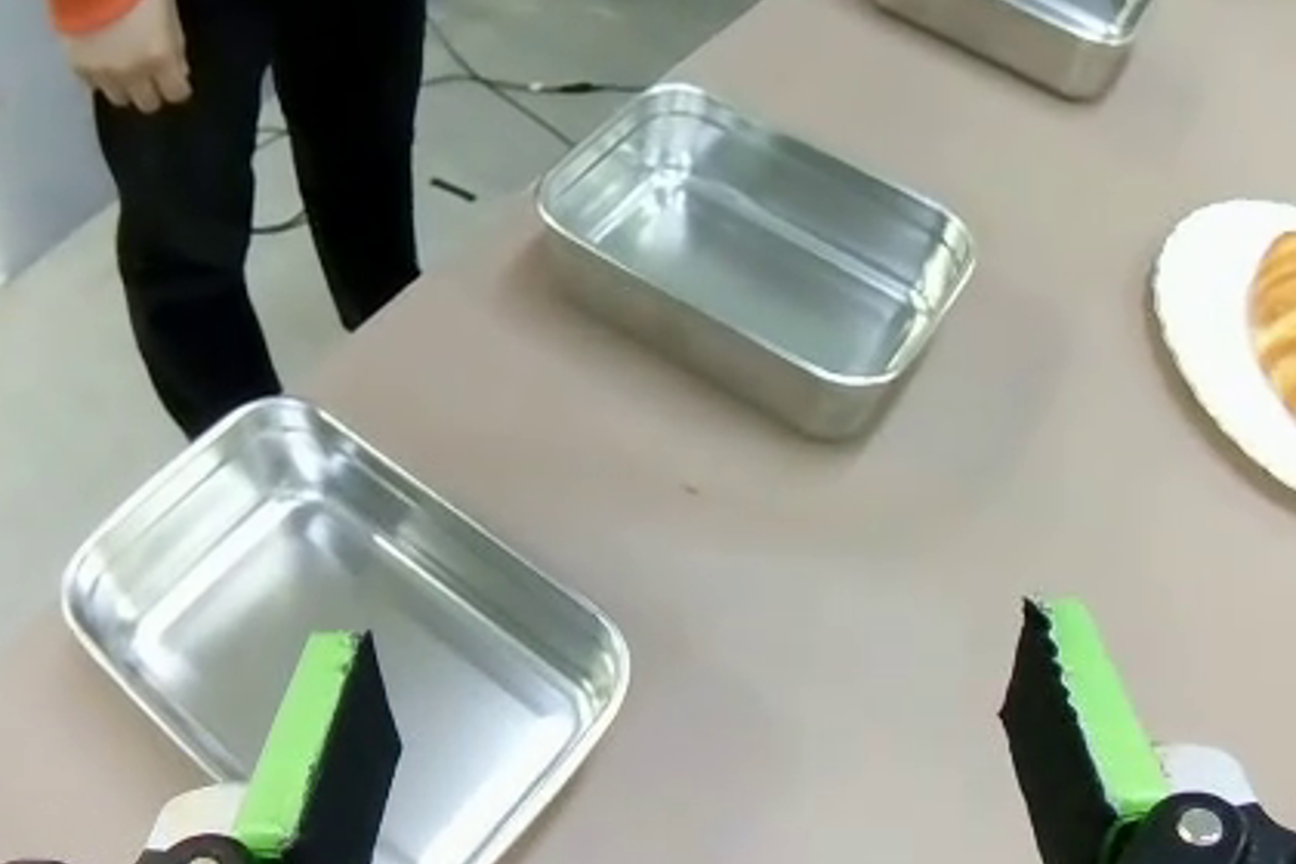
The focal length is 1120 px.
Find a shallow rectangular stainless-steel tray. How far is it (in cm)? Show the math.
Location: (797, 279)
Opposite edges: (575, 149), (923, 348)
Apparent size = √((923 − 575)² + (348 − 149)²) = 401 px
Physical size ≈ 18.8 cm
Distance from the camera = focal length × physical size ÷ apparent size = 1120 × 18.8 ÷ 401 = 52.5 cm
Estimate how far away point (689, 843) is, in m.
0.371
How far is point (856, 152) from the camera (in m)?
0.615
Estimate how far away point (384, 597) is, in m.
0.421
